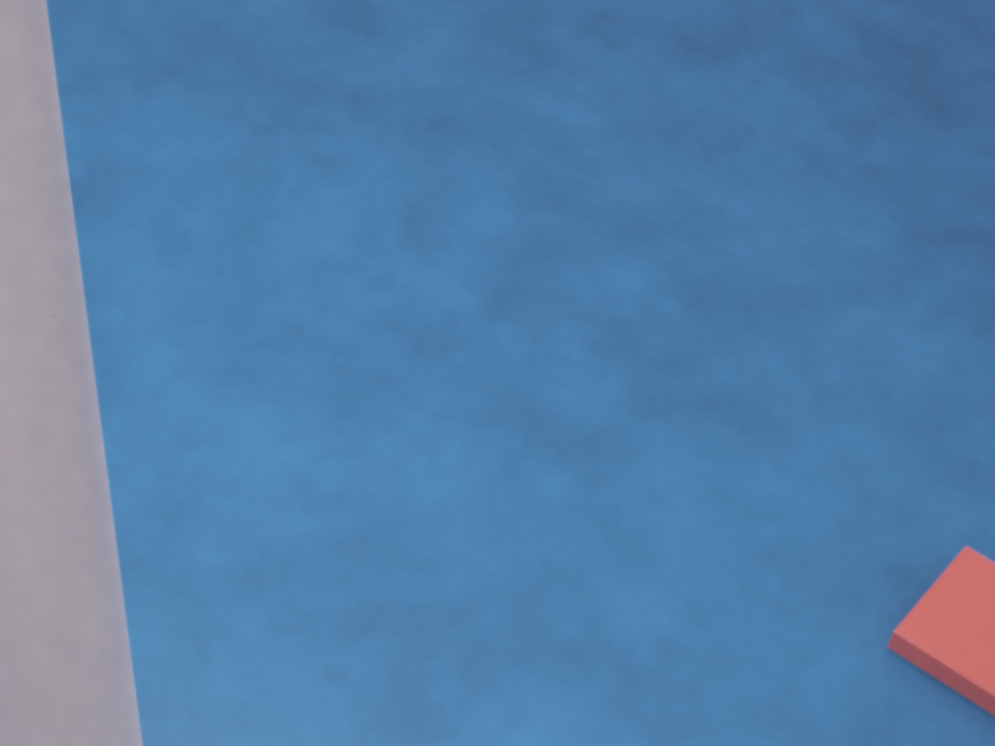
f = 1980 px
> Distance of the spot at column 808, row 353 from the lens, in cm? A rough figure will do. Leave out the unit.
105
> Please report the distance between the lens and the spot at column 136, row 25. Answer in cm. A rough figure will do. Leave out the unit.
119
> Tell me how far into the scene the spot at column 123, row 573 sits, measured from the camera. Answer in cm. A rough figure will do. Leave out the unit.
90
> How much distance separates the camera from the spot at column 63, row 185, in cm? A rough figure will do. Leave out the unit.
41
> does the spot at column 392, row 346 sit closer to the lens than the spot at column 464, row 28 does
Yes
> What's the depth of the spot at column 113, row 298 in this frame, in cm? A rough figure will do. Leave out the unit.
102
